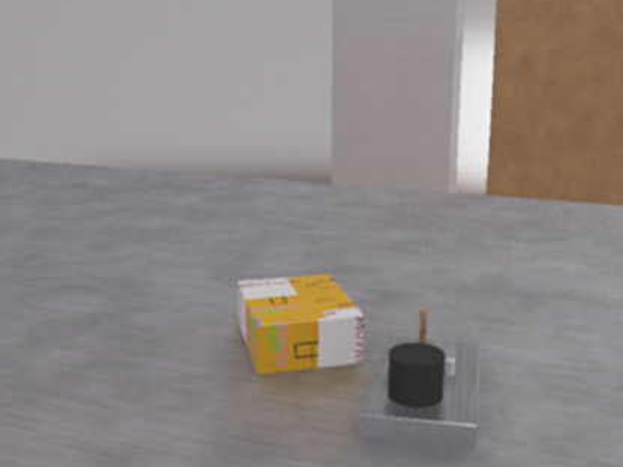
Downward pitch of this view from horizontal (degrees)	15
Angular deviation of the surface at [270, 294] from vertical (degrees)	90
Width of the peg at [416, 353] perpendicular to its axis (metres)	0.032
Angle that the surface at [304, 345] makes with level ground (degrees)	90
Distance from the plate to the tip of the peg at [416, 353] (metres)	0.025
